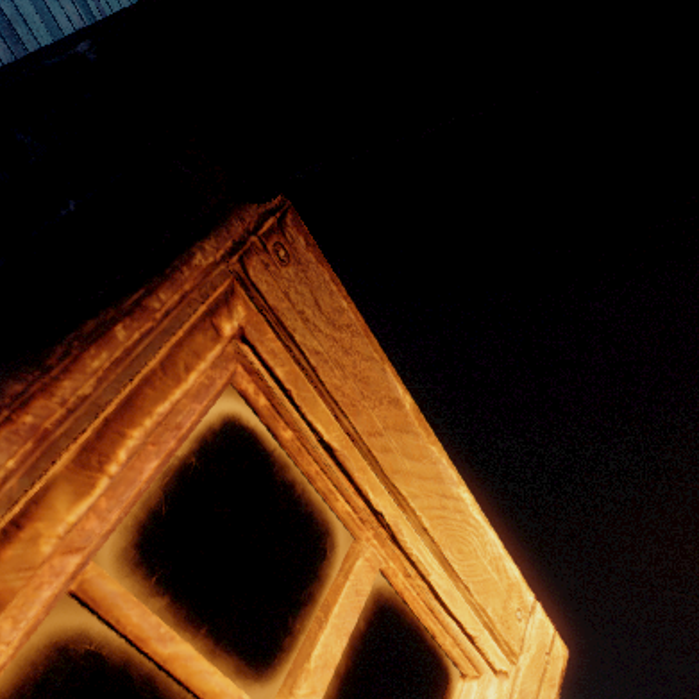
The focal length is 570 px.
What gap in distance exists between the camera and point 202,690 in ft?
2.52

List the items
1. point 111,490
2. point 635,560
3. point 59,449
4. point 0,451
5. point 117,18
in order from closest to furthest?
point 0,451, point 59,449, point 111,490, point 117,18, point 635,560

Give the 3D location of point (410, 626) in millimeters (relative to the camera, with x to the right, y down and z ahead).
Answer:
(621, 2893, 6485)

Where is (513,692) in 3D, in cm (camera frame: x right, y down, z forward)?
(35, 73, 135)

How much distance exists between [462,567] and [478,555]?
67 mm

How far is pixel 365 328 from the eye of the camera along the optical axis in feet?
3.29

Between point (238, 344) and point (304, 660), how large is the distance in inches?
19.1

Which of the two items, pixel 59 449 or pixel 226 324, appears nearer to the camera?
pixel 59 449

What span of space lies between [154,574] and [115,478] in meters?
3.90

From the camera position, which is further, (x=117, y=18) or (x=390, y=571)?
(x=390, y=571)

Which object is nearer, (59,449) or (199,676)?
(59,449)

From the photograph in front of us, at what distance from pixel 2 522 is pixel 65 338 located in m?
0.19

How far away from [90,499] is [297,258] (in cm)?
44

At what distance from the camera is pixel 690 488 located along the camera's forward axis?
3589 millimetres

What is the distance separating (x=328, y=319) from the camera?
93 centimetres

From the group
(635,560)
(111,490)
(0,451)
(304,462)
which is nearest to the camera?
(0,451)

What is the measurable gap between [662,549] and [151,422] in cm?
438

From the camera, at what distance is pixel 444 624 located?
118cm

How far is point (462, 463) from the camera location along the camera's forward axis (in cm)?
458

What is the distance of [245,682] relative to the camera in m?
4.79

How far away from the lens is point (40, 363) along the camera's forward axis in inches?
23.3

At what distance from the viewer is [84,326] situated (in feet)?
2.06

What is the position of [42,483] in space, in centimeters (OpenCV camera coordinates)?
(-32, 13, 59)
